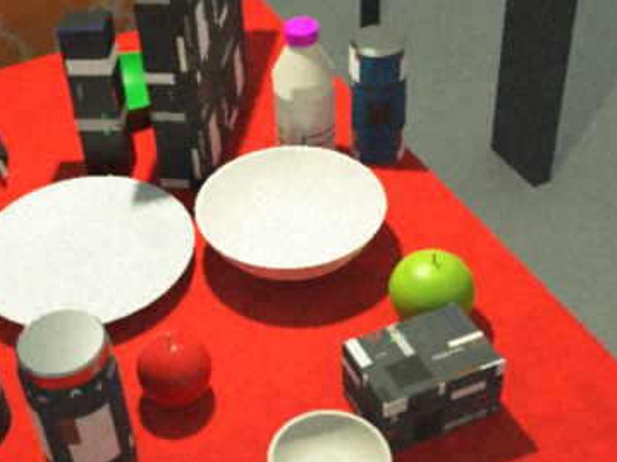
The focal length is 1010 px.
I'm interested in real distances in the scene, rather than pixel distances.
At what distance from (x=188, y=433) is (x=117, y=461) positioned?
7.5 cm

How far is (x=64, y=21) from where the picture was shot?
919 mm

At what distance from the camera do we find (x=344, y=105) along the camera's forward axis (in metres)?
1.105

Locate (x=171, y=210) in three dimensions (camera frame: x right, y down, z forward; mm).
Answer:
(-130, -20, 951)

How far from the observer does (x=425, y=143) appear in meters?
2.603

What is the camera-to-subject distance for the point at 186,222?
933mm

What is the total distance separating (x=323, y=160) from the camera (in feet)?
3.152

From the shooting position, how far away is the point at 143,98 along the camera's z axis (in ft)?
3.692

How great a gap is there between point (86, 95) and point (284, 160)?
19.9 cm

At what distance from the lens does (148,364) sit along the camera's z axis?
0.769m

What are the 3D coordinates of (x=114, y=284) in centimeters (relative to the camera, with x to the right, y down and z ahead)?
(-17.5, 4.8, 90.1)

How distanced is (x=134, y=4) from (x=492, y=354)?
418 millimetres

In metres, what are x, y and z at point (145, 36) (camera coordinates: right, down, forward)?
(-0.145, -0.173, 0.891)

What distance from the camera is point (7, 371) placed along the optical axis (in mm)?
830

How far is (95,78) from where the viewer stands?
36.93 inches
